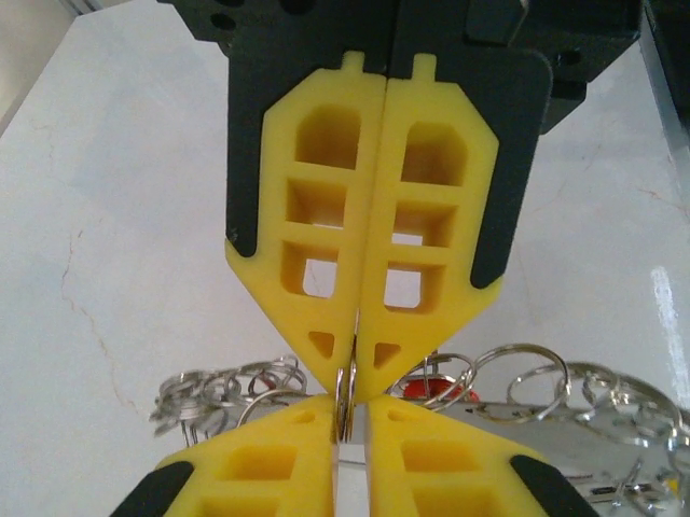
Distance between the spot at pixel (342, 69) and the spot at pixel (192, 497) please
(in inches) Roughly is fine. 3 inches
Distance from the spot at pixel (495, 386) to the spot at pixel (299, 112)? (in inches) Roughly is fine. 8 inches
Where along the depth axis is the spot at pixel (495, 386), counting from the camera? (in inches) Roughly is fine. 9 inches
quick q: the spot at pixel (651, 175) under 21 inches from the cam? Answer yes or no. yes
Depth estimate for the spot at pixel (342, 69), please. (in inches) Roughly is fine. 3 inches
